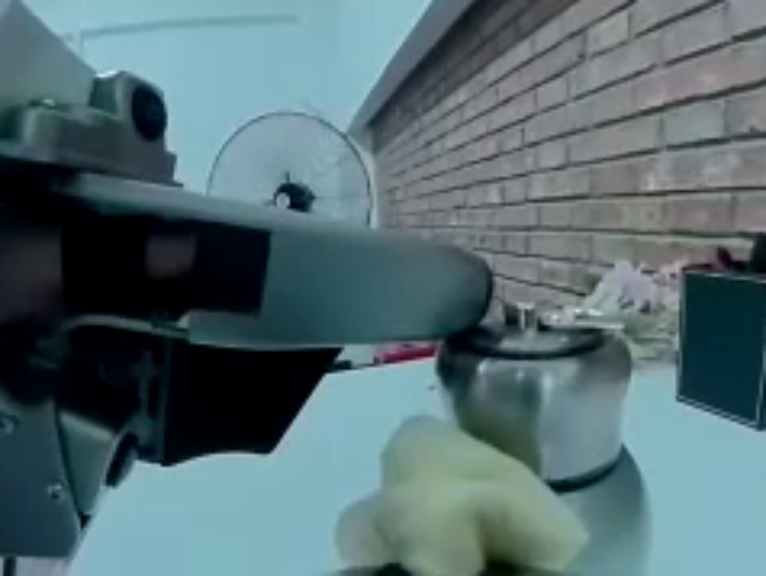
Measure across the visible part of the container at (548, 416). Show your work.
Actual span ≈ 5.1 cm
Edges: (437, 379), (623, 417)
Apparent span = √((623 - 437)² + (417 - 379)²) = 190 px
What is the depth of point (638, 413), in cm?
40.0
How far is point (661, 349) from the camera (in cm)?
51.2
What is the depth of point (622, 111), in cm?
73.3
